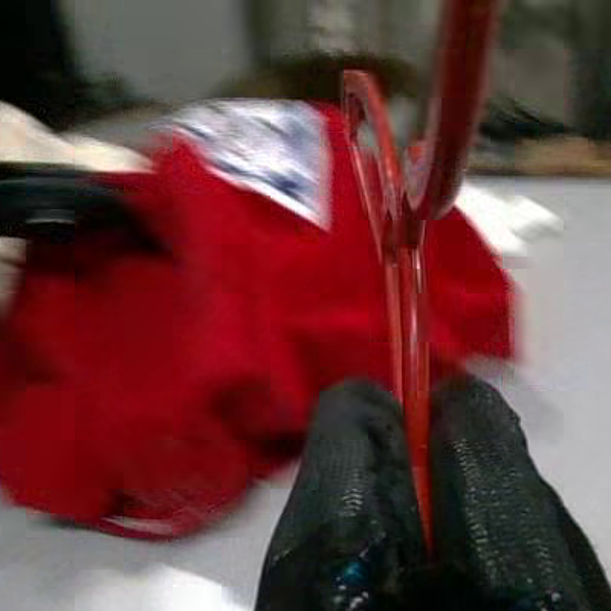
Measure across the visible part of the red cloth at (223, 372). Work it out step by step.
Physical size ≈ 13.7 cm
Endpoints: (116, 233), (290, 459)
Size in the image = sqrt((290 - 116)^2 + (459 - 233)^2) = 285 px
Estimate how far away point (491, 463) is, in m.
0.068
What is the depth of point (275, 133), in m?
0.374
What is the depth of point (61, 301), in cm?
29.5
